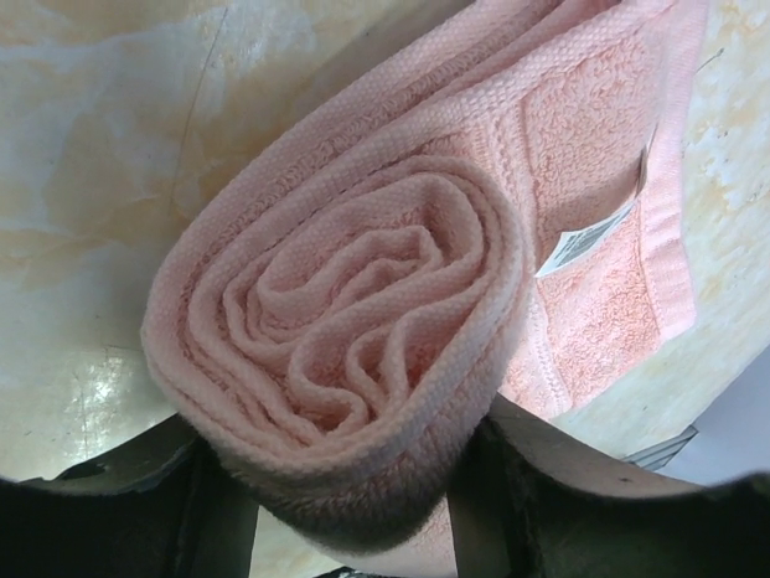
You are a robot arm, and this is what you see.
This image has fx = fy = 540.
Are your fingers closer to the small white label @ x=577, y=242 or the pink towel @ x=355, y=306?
the pink towel
